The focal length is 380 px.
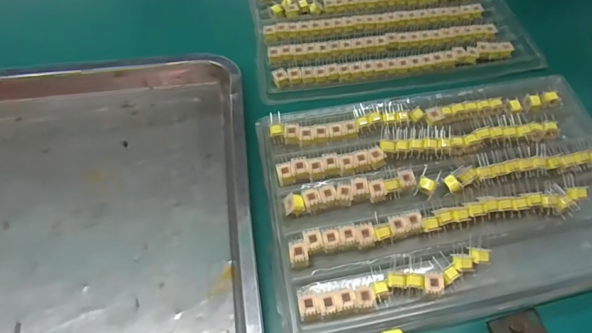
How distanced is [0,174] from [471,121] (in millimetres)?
438

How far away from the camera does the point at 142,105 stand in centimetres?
40.7

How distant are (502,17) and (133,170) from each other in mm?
463

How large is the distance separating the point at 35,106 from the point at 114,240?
0.603 ft

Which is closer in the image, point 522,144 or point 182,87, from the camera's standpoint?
point 522,144

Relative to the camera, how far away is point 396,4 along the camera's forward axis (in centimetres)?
47.3

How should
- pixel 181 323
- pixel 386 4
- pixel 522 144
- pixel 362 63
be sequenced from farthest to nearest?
pixel 386 4 > pixel 362 63 > pixel 522 144 > pixel 181 323

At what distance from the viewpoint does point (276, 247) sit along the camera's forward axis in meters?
0.30

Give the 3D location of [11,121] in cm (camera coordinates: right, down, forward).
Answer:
(-27.6, -4.4, 40.6)

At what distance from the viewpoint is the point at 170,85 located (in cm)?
41.7

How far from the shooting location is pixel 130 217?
1.126 feet

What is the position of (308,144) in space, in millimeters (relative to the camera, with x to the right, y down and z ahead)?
(13, -20, 350)

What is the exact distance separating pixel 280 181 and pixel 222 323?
12.0cm

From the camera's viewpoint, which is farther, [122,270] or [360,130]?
[360,130]

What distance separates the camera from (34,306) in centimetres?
30.4

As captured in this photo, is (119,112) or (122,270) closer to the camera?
(122,270)

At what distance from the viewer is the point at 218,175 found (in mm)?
359

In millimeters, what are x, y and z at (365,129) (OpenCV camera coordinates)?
(66, -35, 355)

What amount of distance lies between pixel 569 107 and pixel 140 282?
42.7cm

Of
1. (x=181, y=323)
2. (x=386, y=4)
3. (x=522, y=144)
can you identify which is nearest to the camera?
(x=181, y=323)

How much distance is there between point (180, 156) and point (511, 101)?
0.33 meters

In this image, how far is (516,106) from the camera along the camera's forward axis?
0.36 m

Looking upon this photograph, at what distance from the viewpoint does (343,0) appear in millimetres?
467
